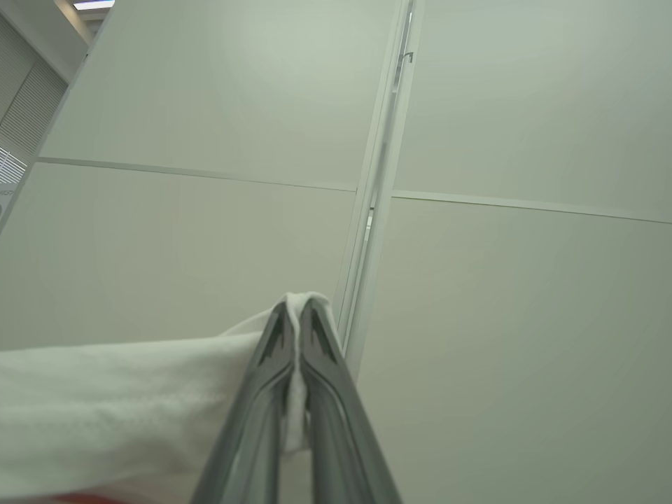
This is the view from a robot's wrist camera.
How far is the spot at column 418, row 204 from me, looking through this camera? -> 776 millimetres
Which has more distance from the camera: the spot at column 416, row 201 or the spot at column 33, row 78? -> The spot at column 33, row 78
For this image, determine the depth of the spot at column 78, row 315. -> 723 millimetres
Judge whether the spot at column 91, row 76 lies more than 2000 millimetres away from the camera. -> No
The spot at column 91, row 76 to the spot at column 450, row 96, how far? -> 985 millimetres
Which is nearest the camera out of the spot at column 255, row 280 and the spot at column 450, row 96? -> The spot at column 255, row 280
